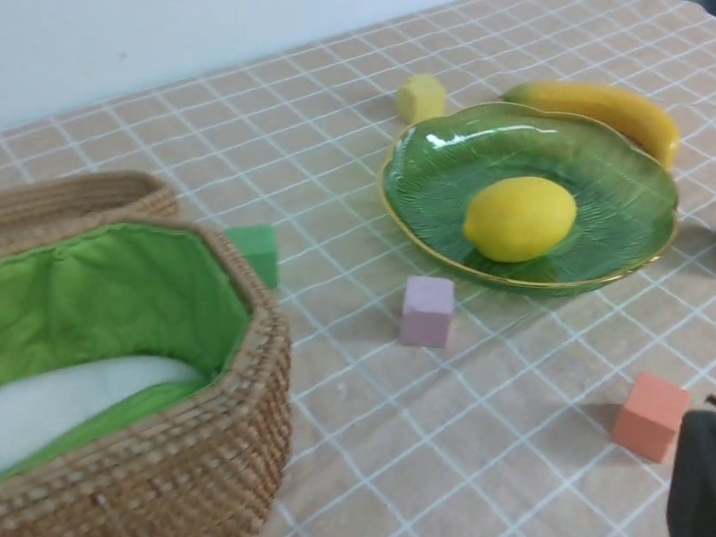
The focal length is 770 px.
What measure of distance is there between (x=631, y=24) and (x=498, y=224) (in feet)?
1.811

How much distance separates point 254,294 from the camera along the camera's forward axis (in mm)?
404

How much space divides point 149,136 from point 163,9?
124mm

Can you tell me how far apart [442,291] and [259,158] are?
26.4 centimetres

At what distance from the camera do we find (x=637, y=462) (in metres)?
0.483

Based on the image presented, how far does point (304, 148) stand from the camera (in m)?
0.739

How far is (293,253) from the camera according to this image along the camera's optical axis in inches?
24.65

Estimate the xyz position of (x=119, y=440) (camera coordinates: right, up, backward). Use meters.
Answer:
(-0.100, -0.073, -0.340)

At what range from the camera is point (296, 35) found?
87.1cm

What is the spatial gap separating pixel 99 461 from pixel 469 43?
0.715 m

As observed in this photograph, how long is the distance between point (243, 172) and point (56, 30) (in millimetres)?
206

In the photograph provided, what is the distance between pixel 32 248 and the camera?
431mm

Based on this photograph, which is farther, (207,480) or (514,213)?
(514,213)

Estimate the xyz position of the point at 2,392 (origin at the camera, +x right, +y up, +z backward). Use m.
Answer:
(-0.174, -0.061, -0.399)

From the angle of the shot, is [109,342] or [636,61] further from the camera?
[636,61]

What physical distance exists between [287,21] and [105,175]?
12.85 inches

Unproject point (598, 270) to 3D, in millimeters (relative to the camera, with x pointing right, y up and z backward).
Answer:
(195, -1, -610)

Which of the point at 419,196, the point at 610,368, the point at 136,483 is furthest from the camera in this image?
the point at 419,196

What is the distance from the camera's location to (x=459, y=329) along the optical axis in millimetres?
568

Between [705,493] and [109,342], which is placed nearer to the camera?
[705,493]

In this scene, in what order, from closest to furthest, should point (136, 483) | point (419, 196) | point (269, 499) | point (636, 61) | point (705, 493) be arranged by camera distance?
1. point (705, 493)
2. point (136, 483)
3. point (269, 499)
4. point (419, 196)
5. point (636, 61)

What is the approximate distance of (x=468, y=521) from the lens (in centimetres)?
45.1

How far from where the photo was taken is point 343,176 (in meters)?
0.705
